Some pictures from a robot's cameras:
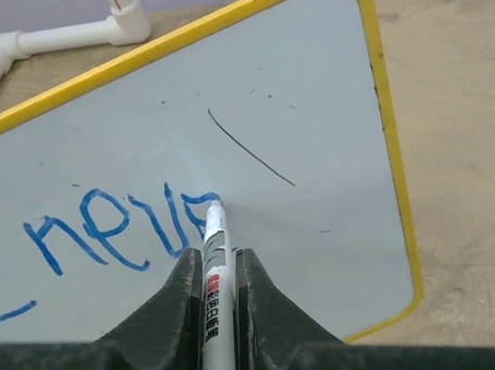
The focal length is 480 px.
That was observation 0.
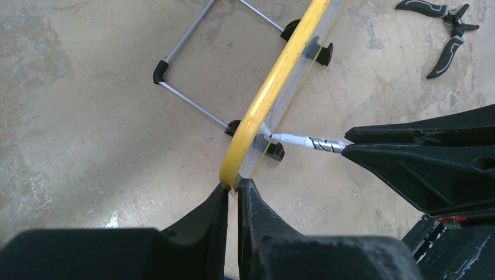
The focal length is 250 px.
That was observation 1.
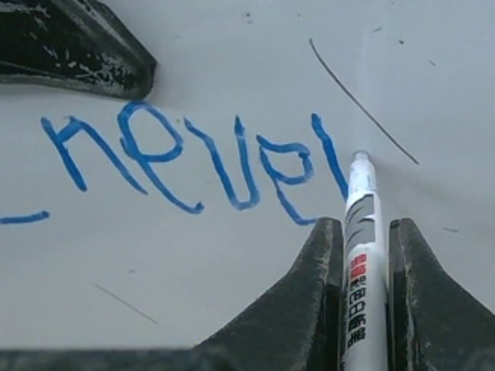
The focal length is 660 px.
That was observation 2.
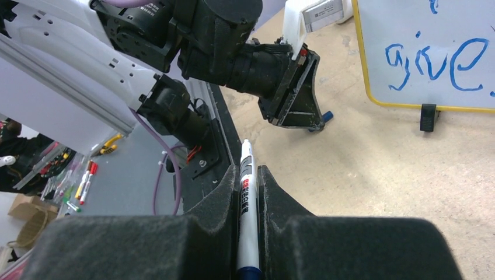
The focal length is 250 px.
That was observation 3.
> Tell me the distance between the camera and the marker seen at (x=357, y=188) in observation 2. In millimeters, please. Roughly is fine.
roughly 181 millimeters
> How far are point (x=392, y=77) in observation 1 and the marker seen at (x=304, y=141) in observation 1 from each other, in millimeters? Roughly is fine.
roughly 260 millimeters
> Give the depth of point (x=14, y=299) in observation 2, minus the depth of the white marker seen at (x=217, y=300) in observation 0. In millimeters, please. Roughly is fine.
173 millimeters
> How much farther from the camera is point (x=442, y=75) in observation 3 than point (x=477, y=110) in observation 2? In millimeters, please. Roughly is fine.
68 millimeters
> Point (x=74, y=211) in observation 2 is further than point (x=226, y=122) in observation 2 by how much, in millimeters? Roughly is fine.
roughly 51 millimeters
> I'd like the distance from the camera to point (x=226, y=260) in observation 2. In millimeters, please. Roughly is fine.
roughly 255 millimeters
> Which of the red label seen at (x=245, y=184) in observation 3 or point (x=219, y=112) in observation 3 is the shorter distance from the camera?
the red label seen at (x=245, y=184) in observation 3
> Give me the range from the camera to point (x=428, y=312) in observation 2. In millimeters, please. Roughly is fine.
roughly 90 millimeters
